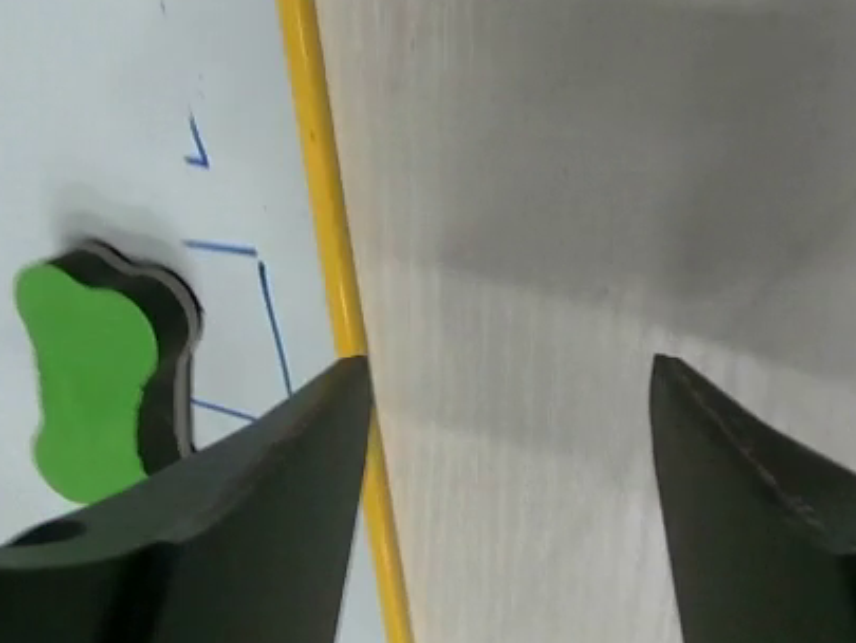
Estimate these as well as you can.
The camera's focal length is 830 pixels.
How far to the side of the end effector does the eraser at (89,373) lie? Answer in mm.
Left by 102 mm.
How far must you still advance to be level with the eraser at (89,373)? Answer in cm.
2.9 cm.
